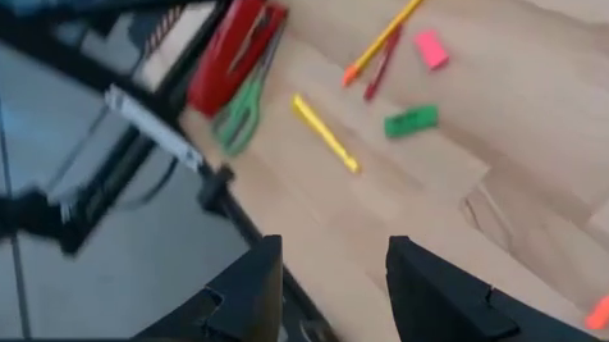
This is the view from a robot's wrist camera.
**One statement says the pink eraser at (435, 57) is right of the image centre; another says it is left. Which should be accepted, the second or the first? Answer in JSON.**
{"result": "the first"}

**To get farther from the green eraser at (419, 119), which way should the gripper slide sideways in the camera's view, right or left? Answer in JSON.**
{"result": "left"}

